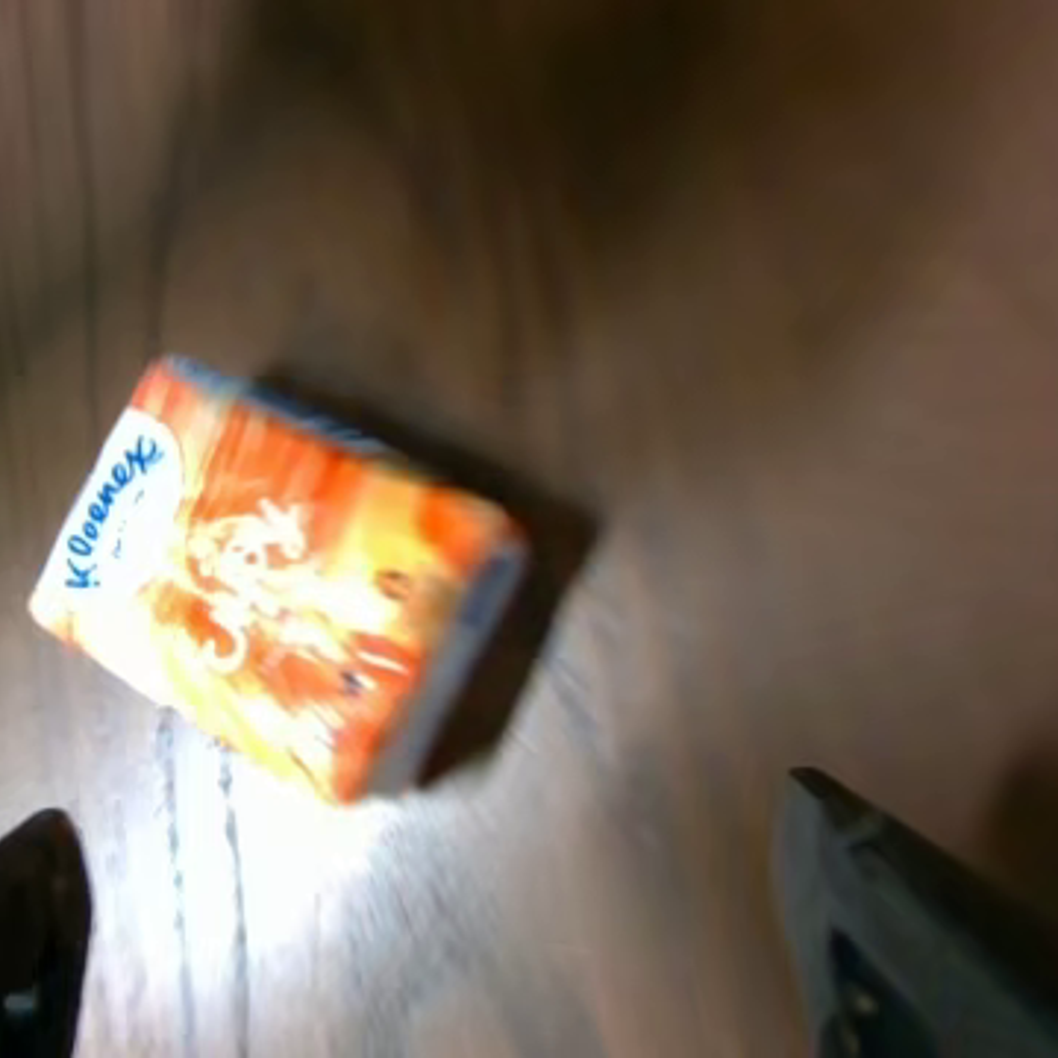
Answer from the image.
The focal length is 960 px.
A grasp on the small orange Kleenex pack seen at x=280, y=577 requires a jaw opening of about 2.9 inches.
